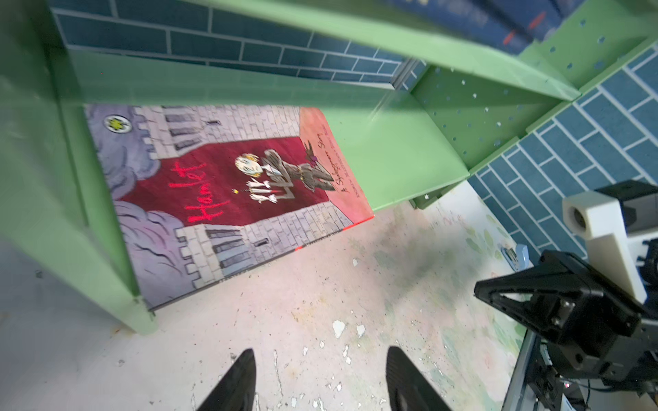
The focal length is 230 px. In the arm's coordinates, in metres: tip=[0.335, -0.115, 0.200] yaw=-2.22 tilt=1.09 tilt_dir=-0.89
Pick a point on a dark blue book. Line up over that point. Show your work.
Dark blue book: pixel (485, 23)
Spot straight below the gripper: (239, 376)
Offset right in the picture: about 0.031 m
Offset up in the picture: about 0.105 m
Picture right, in the arm's axes = (cos(yaw), sin(yaw)) = (cos(-2.22), sin(-2.22)) = (-0.605, -0.797)
Picture up, in the arm's axes = (-sin(yaw), cos(yaw)) = (0.797, -0.605)
Move = offset right * picture right + offset up * picture up = 0.031 * (-0.605, -0.797) + 0.105 * (0.797, -0.605) = (0.065, -0.088) m
Target = tip + move = (0.335, -0.115) + (0.065, -0.088) = (0.400, -0.203) m
Distance to move = sqrt(0.065^2 + (-0.088)^2) = 0.109 m
Lined up before moving (within 0.02 m)? 0.109 >= 0.02, so no
